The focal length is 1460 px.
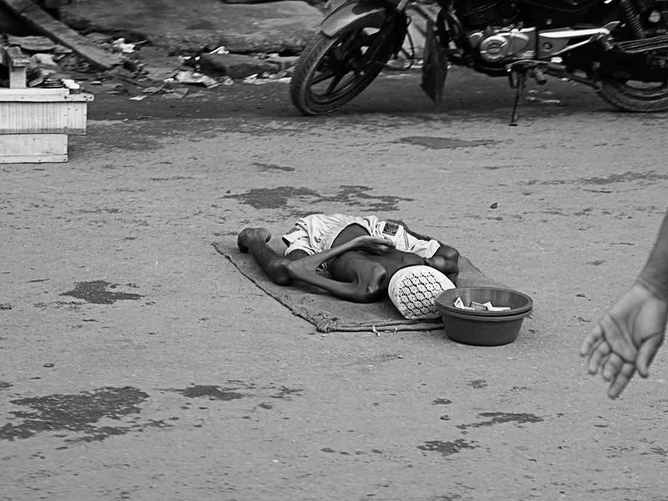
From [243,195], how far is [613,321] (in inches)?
185

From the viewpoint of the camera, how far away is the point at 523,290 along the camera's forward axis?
5503 mm

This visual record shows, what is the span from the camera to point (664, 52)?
863 cm

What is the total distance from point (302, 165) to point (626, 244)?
1997 mm

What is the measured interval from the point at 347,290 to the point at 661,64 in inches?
161

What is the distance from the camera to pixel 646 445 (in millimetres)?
4049

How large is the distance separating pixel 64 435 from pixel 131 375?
51 cm

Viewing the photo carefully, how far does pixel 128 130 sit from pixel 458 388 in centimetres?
431

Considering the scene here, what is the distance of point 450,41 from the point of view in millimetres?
8505

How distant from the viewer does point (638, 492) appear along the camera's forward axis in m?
3.74

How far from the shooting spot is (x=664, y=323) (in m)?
2.31

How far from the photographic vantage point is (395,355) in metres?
4.80

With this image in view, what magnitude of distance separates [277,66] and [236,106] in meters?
1.08

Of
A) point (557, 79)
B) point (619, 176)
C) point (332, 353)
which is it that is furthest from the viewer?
point (557, 79)

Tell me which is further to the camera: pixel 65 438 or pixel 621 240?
pixel 621 240

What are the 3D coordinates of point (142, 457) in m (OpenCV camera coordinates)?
(-0.52, 0.56, 3.96)

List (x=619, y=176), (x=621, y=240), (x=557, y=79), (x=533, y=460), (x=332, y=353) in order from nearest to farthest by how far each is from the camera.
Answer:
(x=533, y=460), (x=332, y=353), (x=621, y=240), (x=619, y=176), (x=557, y=79)

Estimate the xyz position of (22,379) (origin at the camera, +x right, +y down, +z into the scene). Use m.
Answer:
(-0.96, 0.40, 4.54)

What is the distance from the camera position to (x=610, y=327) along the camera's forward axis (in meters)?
2.30

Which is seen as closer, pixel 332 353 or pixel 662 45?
pixel 332 353

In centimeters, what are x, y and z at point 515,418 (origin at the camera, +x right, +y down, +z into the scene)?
(53, 49, 426)

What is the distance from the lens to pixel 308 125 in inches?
333

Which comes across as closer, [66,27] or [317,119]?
[317,119]
